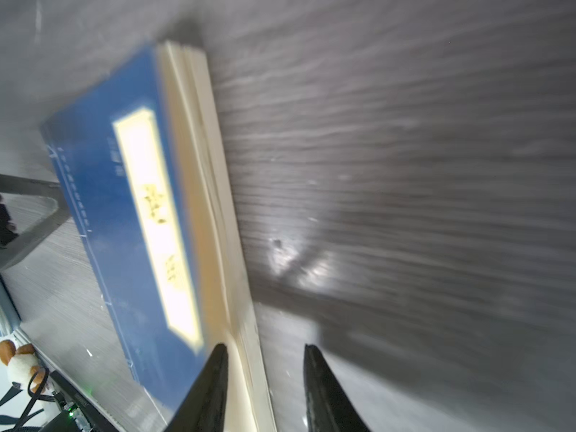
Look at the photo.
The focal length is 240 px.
**whats closer to the camera pixel 329,316 or pixel 255,399
[A] pixel 329,316
[B] pixel 255,399**
A

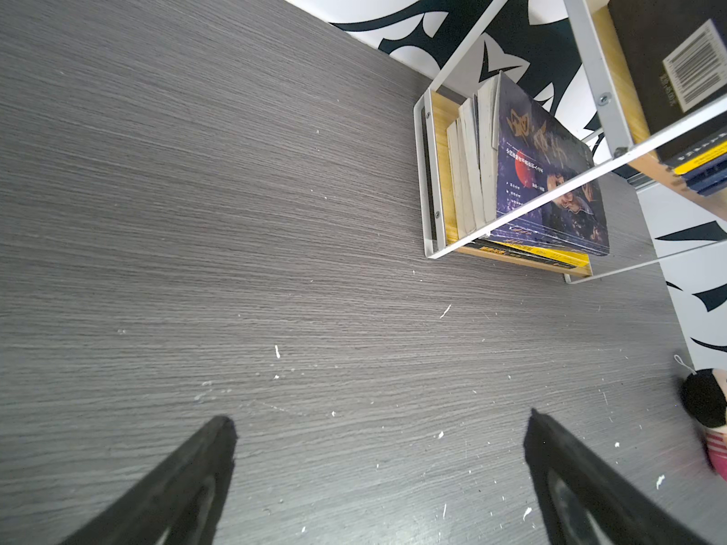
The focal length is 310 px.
**whats closer to the camera pixel 189,346 or pixel 414,146
[A] pixel 414,146
[B] pixel 189,346**
B

